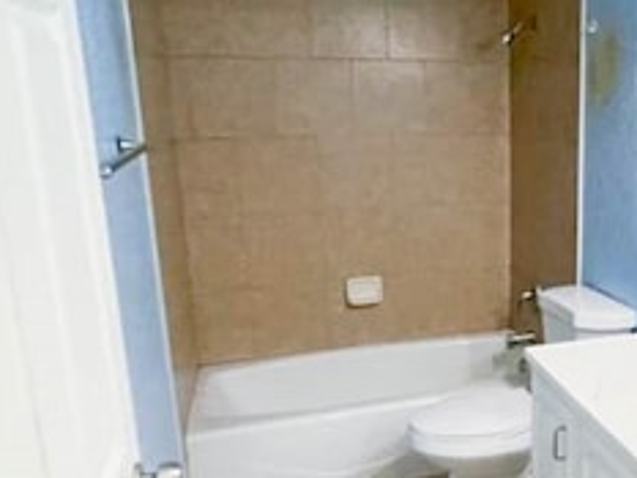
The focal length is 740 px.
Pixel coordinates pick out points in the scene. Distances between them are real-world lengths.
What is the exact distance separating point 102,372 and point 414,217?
234cm

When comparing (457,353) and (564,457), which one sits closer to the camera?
(564,457)

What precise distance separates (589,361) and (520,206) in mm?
1536

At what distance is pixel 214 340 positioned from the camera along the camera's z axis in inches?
130

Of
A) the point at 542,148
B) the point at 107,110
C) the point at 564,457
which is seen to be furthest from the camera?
the point at 542,148

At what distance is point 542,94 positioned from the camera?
280cm

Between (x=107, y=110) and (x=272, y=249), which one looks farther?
(x=272, y=249)

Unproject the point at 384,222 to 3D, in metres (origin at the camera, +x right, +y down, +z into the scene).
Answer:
(0.30, -0.07, 3.27)

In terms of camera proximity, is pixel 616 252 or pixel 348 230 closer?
pixel 616 252

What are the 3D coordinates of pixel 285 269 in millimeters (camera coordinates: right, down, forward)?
(-108, 128, 3282)

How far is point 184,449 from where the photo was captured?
2711 millimetres

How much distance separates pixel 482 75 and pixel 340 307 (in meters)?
1.18

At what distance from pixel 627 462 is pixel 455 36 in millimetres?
2242

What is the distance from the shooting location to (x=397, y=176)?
3.23 meters

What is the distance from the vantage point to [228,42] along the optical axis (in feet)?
10.1

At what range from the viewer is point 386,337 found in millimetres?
3380

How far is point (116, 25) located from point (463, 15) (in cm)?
145

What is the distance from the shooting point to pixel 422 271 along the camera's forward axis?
3.33 metres

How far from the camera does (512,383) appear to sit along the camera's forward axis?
2.81 m

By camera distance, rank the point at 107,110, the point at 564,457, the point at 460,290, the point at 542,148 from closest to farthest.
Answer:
1. the point at 564,457
2. the point at 107,110
3. the point at 542,148
4. the point at 460,290

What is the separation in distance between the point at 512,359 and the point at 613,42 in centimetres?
151

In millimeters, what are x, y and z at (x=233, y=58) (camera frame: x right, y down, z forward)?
(-285, -690, 3093)

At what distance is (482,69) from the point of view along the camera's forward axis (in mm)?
3158
